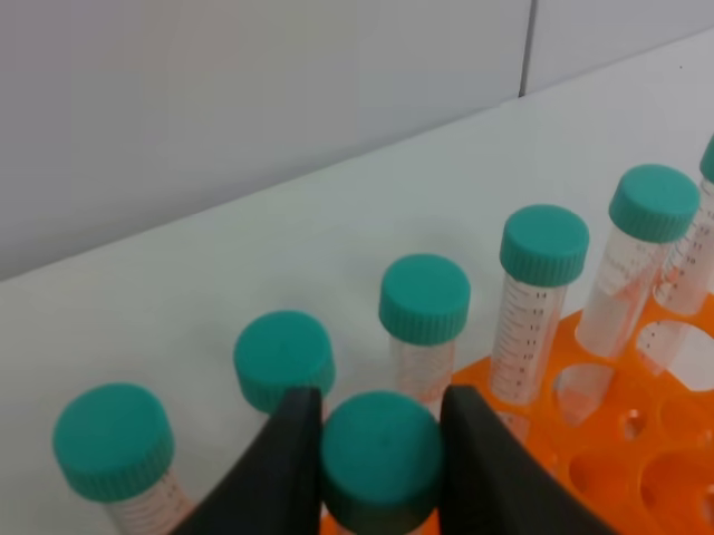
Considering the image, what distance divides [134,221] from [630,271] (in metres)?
0.246

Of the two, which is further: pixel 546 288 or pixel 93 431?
pixel 546 288

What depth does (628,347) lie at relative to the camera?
0.725 feet

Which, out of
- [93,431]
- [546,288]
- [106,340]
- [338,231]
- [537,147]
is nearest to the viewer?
[93,431]

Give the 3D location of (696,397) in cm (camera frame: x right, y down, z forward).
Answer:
(10.6, 4.0, 21.7)

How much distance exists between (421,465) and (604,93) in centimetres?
38.7

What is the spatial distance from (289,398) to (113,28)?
0.721ft

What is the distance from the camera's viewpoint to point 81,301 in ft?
1.016

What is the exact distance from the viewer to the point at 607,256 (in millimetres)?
193

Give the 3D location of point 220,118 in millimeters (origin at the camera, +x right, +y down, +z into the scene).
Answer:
(-70, -75, 330)

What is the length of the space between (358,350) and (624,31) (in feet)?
0.999

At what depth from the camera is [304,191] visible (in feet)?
1.201

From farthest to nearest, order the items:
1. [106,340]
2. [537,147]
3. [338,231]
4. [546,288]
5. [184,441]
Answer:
[537,147] > [338,231] > [106,340] > [184,441] > [546,288]

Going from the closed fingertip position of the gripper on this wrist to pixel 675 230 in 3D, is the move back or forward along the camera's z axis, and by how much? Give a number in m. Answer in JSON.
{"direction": "forward", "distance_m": 0.051}

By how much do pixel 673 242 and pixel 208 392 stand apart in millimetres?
182

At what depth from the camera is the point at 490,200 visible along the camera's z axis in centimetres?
36.1

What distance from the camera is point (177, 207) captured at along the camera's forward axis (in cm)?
35.2

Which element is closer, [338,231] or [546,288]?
[546,288]

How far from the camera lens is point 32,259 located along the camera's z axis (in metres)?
0.328

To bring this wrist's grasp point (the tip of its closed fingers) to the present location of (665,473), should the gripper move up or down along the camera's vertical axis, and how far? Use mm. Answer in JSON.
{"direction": "down", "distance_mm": 33}

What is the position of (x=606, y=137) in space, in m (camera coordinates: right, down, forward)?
(0.143, -0.079, 0.401)

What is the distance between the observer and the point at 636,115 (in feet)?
1.368

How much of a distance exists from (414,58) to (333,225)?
0.105 m

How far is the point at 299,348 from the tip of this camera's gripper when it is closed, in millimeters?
28

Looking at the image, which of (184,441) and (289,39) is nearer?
(184,441)

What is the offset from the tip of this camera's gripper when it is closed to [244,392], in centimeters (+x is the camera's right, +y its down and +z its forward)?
(-2.8, -0.5, 1.7)

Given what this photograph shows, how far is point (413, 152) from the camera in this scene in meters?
0.391
